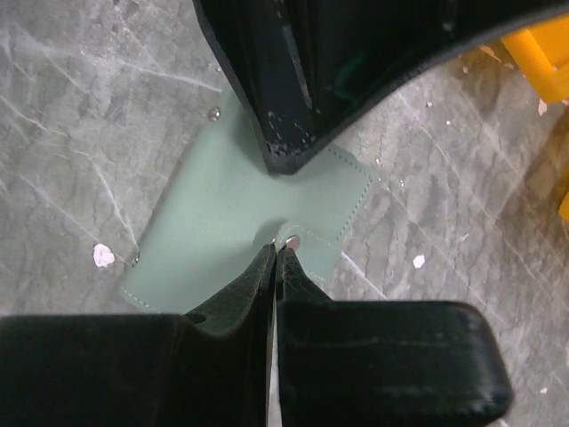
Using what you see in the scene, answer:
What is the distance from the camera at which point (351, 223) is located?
0.179 metres

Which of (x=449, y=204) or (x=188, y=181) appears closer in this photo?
(x=188, y=181)

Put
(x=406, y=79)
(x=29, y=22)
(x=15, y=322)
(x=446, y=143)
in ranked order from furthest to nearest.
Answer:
(x=446, y=143), (x=29, y=22), (x=406, y=79), (x=15, y=322)

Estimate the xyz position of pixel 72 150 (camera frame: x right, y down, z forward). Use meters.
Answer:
(-0.095, -0.026, 0.150)

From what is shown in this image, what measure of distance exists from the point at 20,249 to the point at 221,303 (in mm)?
119

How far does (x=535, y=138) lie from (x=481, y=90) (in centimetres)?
4.5

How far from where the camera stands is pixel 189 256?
6.06 inches

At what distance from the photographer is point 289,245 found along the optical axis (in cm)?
15.4

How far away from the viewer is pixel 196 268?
15.5 centimetres

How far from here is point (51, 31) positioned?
0.470ft

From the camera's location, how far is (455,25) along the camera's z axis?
0.076 meters

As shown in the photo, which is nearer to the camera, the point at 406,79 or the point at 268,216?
the point at 406,79

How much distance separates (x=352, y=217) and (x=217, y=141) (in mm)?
76

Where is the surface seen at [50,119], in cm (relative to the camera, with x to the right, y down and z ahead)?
(-10.3, -3.9, 14.7)

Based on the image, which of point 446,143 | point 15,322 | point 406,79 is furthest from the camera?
point 446,143

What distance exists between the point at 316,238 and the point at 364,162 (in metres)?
0.047

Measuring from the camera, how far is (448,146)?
18.6cm

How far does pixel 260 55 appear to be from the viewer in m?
0.107

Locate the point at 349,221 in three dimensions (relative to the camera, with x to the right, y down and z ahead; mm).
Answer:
(30, 5, 178)

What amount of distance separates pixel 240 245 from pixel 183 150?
5.1cm

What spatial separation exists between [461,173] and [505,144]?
1.23 inches

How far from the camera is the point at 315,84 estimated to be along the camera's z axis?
0.358 ft

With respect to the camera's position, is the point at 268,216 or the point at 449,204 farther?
the point at 449,204
